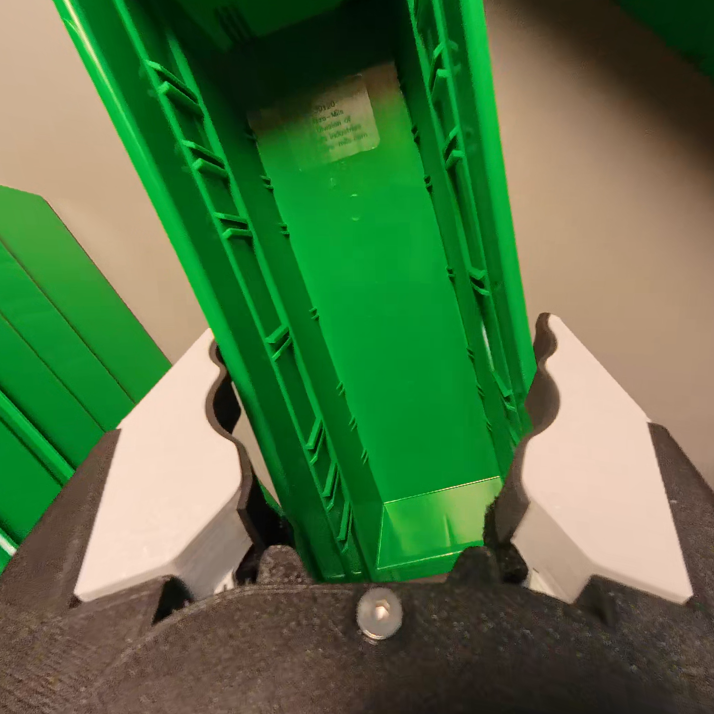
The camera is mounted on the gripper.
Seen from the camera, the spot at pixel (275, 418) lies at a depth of 13.0 cm.
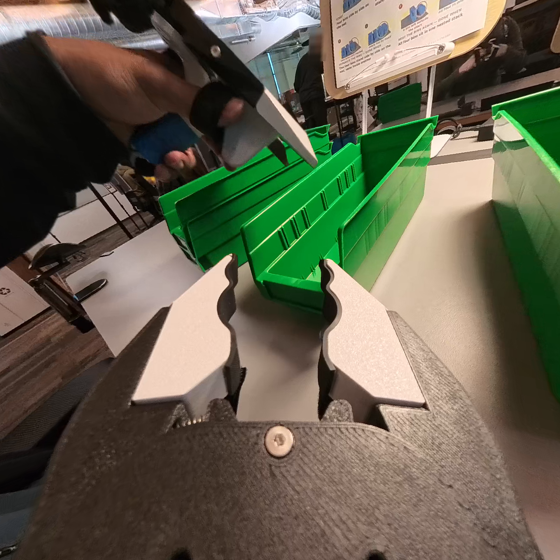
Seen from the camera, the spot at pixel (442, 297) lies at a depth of 20.8 cm.
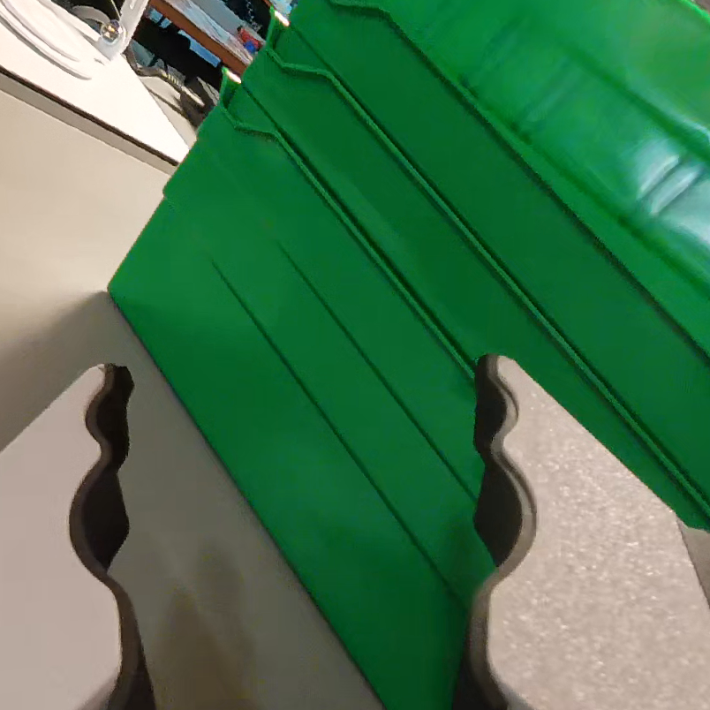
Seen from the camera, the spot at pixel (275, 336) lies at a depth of 26.1 cm.
